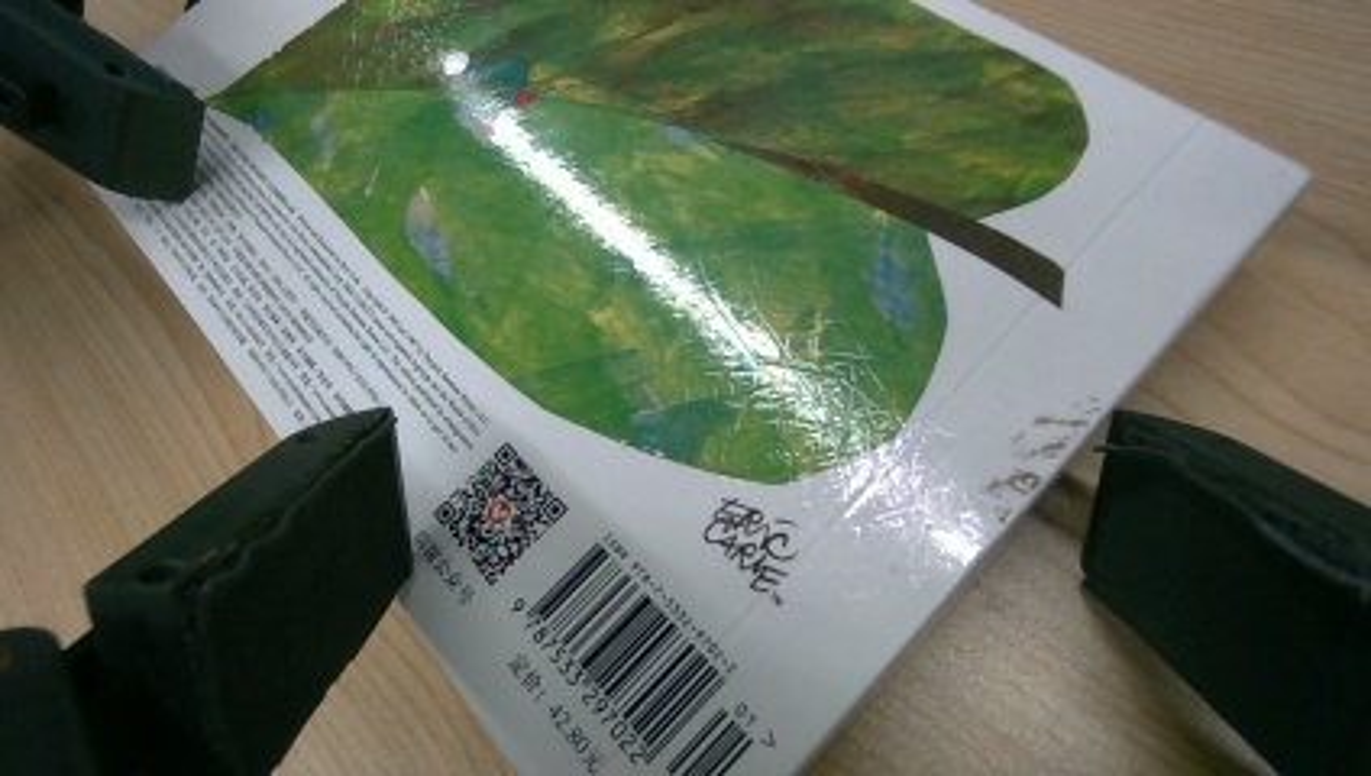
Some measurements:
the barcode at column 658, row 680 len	0.021m.
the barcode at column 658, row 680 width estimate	0.010m.
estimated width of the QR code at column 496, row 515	0.012m.
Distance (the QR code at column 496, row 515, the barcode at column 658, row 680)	0.028m.
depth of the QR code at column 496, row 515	0.087m.
